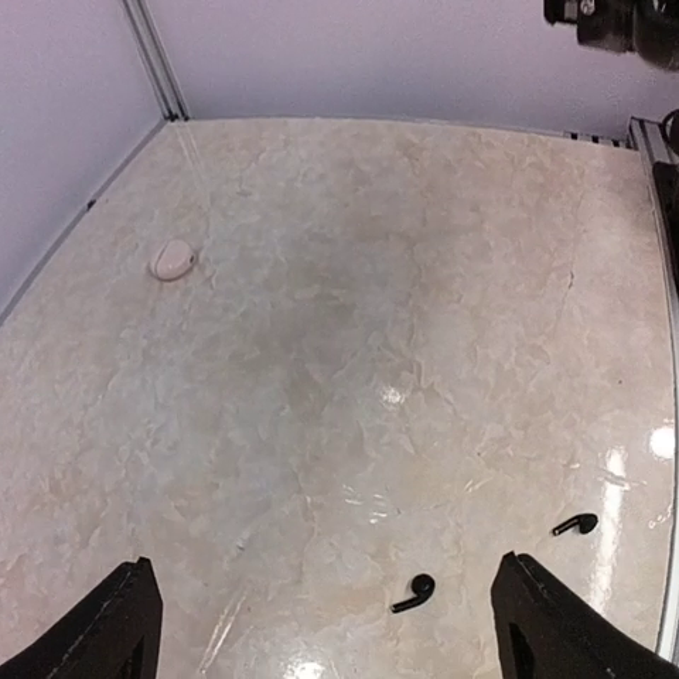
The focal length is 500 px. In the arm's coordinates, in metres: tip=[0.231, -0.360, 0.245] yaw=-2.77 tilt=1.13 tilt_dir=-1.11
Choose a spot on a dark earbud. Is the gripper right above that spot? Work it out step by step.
Dark earbud: at (422, 586)
Spot straight below the gripper: (393, 642)
Offset right in the image ≈ 0.021 m
Offset up in the image ≈ 0.036 m
Image right, in the arm's axes = (cos(yaw), sin(yaw)) = (cos(-2.77), sin(-2.77)) = (-0.932, -0.363)
Image up, in the arm's axes = (-sin(yaw), cos(yaw)) = (0.363, -0.932)
Move = offset right × image right + offset up × image up = 0.021 × (-0.932, -0.363) + 0.036 × (0.363, -0.932) = (-0.007, -0.041) m
Goal = tip + move = (0.231, -0.360) + (-0.007, -0.041) = (0.224, -0.401) m
Distance to move = √((-0.007)² + (-0.041)²) = 0.042 m
Lined up (within 0.02 m)? 0.042 ≥ 0.02, so no
